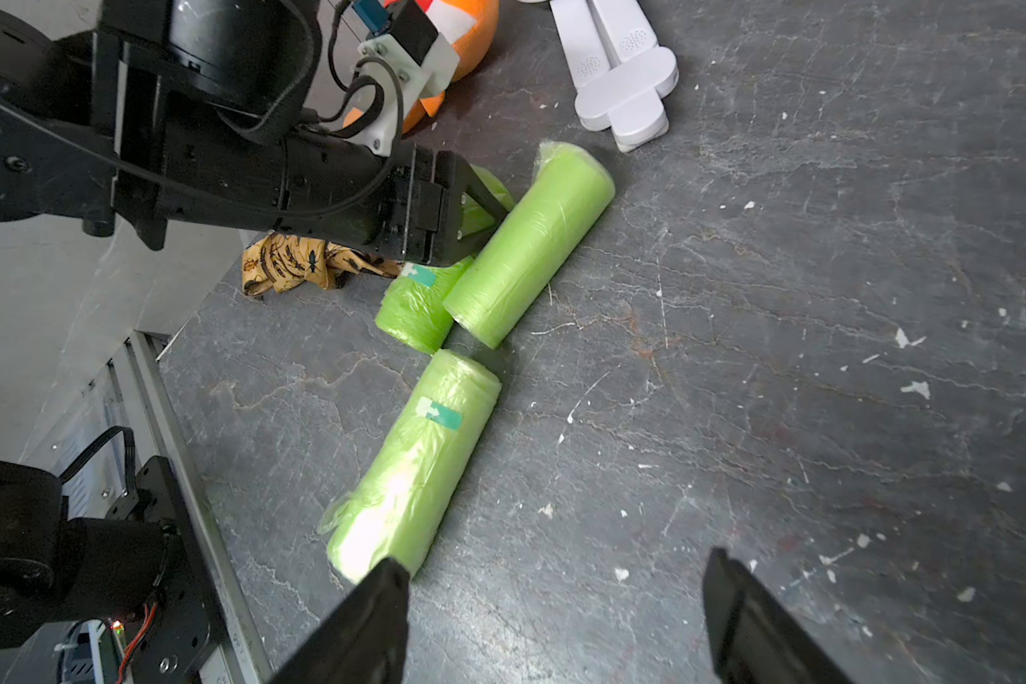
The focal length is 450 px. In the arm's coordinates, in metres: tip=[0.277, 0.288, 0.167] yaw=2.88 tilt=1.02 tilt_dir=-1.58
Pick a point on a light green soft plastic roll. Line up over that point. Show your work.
Light green soft plastic roll: pixel (384, 519)
Going straight down, the gripper lands at: (683, 585)
Offset right in the image ≈ -0.158 m
Offset up in the image ≈ 0.029 m
Image right, in the arm's axes = (cos(yaw), sin(yaw)) = (cos(2.88), sin(2.88)) = (-0.966, 0.259)
Image up, in the arm's axes = (-sin(yaw), cos(yaw)) = (-0.259, -0.966)
Move = offset right × image right + offset up × image up = -0.158 × (-0.966, 0.259) + 0.029 × (-0.259, -0.966) = (0.145, -0.069) m
New position = tip + move = (0.277, 0.288) + (0.145, -0.069) = (0.422, 0.219) m
Distance to move = √(0.145² + (-0.069)²) = 0.161 m
Already lined up (within 0.02 m)? 0.161 ≥ 0.02, so no
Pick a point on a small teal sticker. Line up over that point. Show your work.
Small teal sticker: pixel (429, 411)
Going straight down, the gripper lands at: (683, 585)
Offset right in the image ≈ -0.132 m
Offset up in the image ≈ 0.084 m
Image right, in the arm's axes = (cos(yaw), sin(yaw)) = (cos(2.88), sin(2.88)) = (-0.966, 0.259)
Image up, in the arm's axes = (-sin(yaw), cos(yaw)) = (-0.259, -0.966)
Move = offset right × image right + offset up × image up = -0.132 × (-0.966, 0.259) + 0.084 × (-0.259, -0.966) = (0.106, -0.115) m
New position = tip + move = (0.277, 0.288) + (0.106, -0.115) = (0.383, 0.173) m
Distance to move = √(0.106² + (-0.115)²) = 0.156 m
Already lined up (within 0.02 m)? 0.156 ≥ 0.02, so no
